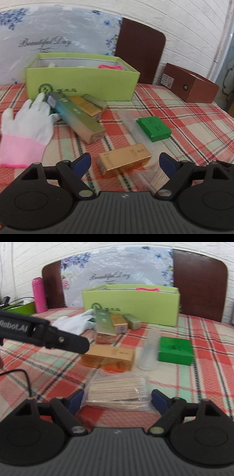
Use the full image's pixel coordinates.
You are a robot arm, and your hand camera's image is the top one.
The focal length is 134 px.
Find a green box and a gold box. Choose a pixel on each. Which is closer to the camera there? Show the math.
Green box: pixel (153, 128), depth ≈ 27.5 cm
Gold box: pixel (124, 160), depth ≈ 18.5 cm
Compare the depths: 18.5 < 27.5
Answer: gold box
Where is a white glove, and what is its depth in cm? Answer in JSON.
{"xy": [25, 125], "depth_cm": 17.9}
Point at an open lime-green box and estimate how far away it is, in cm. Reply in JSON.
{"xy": [83, 84], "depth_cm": 28.9}
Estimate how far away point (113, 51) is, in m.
0.418
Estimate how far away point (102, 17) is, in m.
0.324
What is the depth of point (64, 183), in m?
0.073
